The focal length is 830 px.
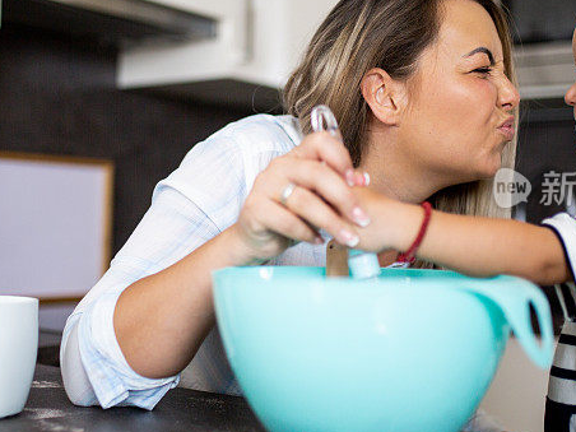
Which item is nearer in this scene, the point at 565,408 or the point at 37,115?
the point at 565,408

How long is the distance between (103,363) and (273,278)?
0.31m

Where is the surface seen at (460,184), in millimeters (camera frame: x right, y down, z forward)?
(270, -50, 1315)

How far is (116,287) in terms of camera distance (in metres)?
0.91

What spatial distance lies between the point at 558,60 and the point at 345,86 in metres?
1.12

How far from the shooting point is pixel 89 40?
2124 millimetres

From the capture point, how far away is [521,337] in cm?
55

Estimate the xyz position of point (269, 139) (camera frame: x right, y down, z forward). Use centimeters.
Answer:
(-2, -10, 109)

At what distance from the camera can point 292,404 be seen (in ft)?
1.93

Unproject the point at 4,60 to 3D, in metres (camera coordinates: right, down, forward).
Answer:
(-0.67, -0.37, 1.95)

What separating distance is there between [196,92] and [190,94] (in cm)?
6

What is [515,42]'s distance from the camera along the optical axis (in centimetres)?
219

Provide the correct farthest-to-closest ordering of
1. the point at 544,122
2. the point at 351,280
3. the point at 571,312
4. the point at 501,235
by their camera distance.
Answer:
the point at 544,122
the point at 571,312
the point at 501,235
the point at 351,280

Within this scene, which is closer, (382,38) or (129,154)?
(382,38)

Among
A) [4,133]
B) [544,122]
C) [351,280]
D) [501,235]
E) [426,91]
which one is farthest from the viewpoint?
[544,122]

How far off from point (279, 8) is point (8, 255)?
0.92m

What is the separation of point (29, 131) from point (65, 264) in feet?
1.15

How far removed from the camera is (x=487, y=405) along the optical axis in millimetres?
2129

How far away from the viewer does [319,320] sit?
1.82 feet

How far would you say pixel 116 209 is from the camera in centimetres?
225

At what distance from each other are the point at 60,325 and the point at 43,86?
1.98ft

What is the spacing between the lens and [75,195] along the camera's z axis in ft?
6.98

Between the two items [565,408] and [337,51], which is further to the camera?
[337,51]
